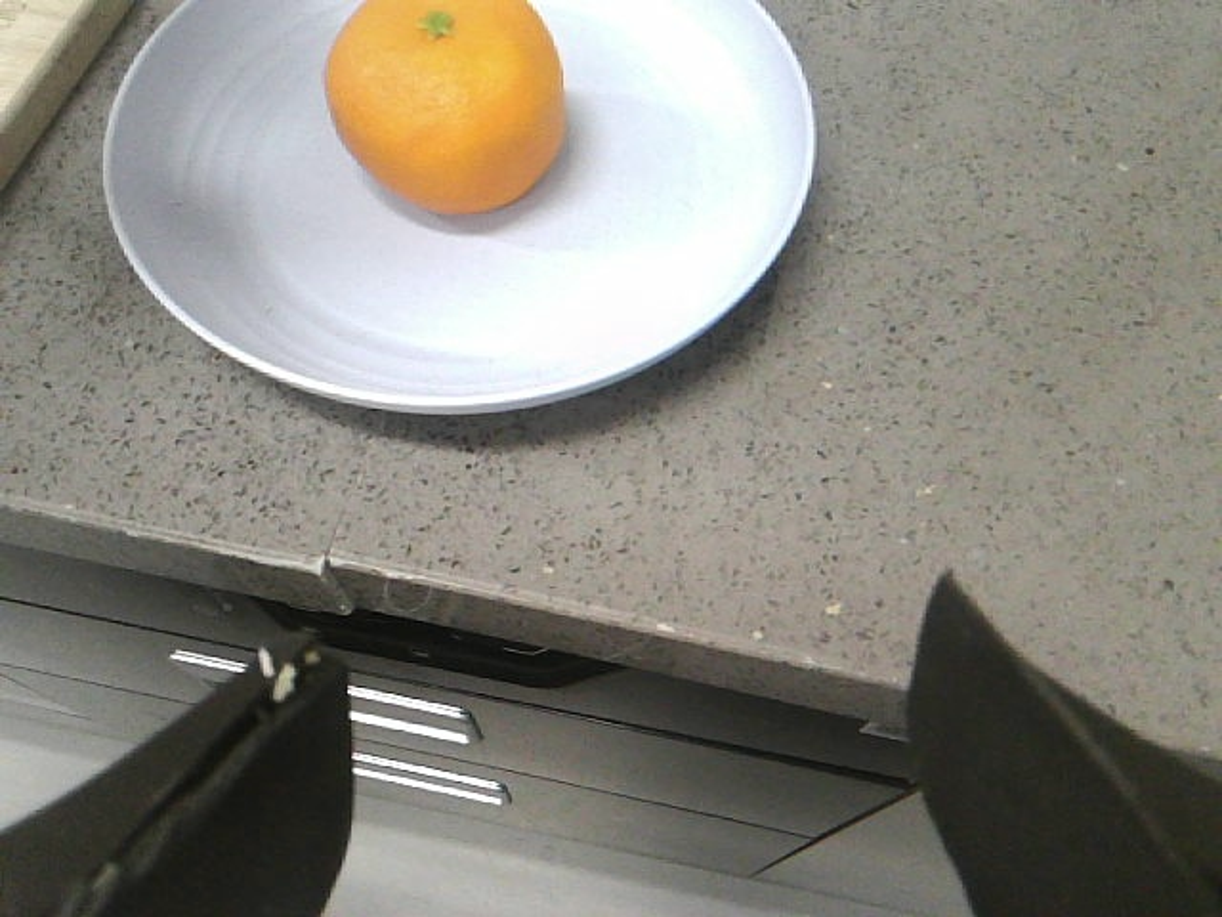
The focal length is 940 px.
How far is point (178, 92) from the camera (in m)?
0.325
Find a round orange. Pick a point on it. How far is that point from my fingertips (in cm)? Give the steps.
Where the fingertips would meet: at (629, 694), depth ≈ 11.7 cm
Round orange: at (443, 86), depth ≈ 27.5 cm
Forward = object depth - fingertip depth = 27.5 - 11.7 = 15.8 cm
Right of the fingertips ≈ -5.0 cm
Down from the fingertips ≈ -13.4 cm
Straight-line distance = √(forward² + right² + down²) = √(15.8² + (-5.0)² + (-13.4)²) = 21.3 cm
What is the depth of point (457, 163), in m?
0.283
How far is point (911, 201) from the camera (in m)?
0.332
